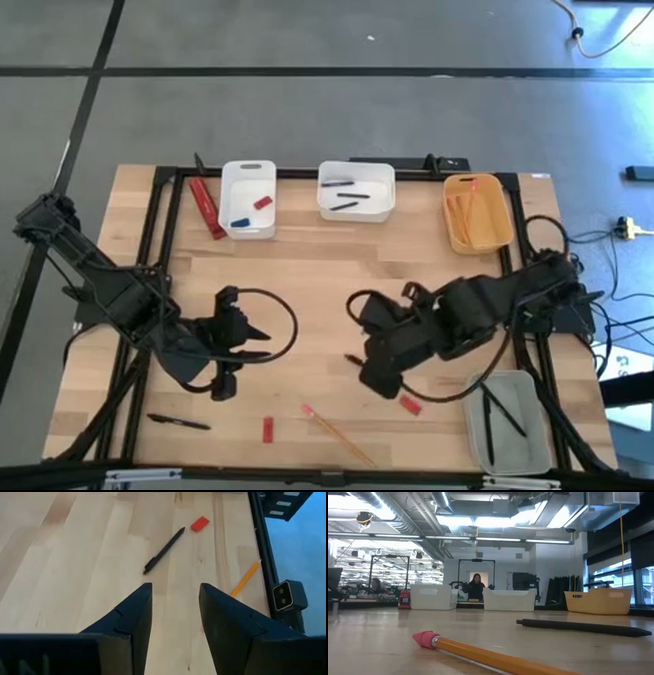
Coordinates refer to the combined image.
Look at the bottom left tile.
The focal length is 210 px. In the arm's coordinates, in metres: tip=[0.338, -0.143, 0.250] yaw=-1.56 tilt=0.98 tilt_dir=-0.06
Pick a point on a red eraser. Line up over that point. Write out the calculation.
Red eraser: pixel (199, 523)
Spot straight below the gripper: (146, 672)
Gap right in the image: about 0.110 m
Gap up in the image: about 0.298 m
Image right, in the arm's axes = (cos(yaw), sin(yaw)) = (cos(-1.56), sin(-1.56)) = (0.011, -1.000)
Image up, in the arm's axes = (-sin(yaw), cos(yaw)) = (1.000, 0.011)
Move = gap right * image right + gap up * image up = 0.110 * (0.011, -1.000) + 0.298 * (1.000, 0.011) = (0.299, -0.107) m
Target = tip + move = (0.338, -0.143) + (0.299, -0.107) = (0.637, -0.250) m
Length of the move = sqrt(0.299^2 + (-0.107)^2) = 0.318 m
Lined up already (within 0.02 m)? 0.318 >= 0.02, so no
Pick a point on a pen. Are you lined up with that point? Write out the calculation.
Pen: pixel (165, 550)
Spot straight below the gripper: (146, 672)
Gap right in the image: about 0.030 m
Gap up in the image: about 0.221 m
Image right, in the arm's axes = (cos(yaw), sin(yaw)) = (cos(-1.56), sin(-1.56)) = (0.011, -1.000)
Image up, in the arm's axes = (-sin(yaw), cos(yaw)) = (1.000, 0.011)
Move = gap right * image right + gap up * image up = 0.030 * (0.011, -1.000) + 0.221 * (1.000, 0.011) = (0.221, -0.028) m
Target = tip + move = (0.338, -0.143) + (0.221, -0.028) = (0.559, -0.171) m
Length of the move = sqrt(0.221^2 + (-0.028)^2) = 0.223 m
Lined up (within 0.02 m)? 0.223 >= 0.02, so no
